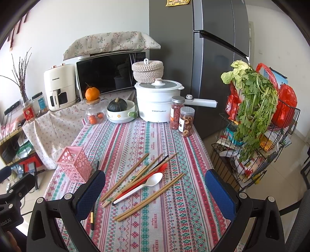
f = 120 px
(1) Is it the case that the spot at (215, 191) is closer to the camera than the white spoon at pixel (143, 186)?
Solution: Yes
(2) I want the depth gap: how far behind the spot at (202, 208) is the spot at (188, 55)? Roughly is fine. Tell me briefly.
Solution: Depth difference is 32 cm.
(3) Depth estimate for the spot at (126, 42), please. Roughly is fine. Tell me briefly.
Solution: It's about 53 cm away.
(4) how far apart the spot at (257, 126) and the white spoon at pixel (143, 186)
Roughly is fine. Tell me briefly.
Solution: 35 cm or so.
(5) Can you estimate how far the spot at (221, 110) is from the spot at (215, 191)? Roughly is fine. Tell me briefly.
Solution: About 99 cm apart.
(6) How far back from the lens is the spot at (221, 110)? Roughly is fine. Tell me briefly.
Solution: Its depth is about 89 cm.
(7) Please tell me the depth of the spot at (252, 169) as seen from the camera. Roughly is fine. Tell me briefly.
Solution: Roughly 34 cm.
